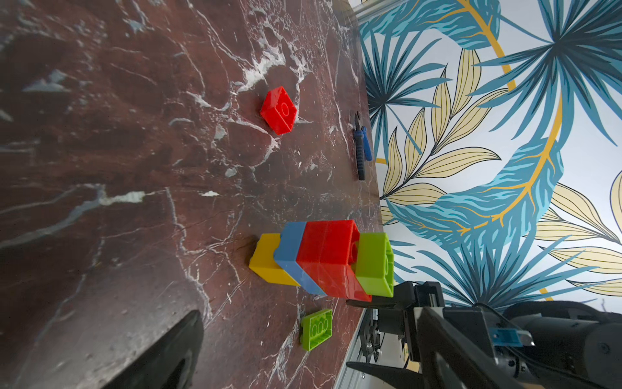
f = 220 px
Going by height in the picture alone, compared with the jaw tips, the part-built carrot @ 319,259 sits higher.
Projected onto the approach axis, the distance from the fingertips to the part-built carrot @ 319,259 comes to 2.0 in.
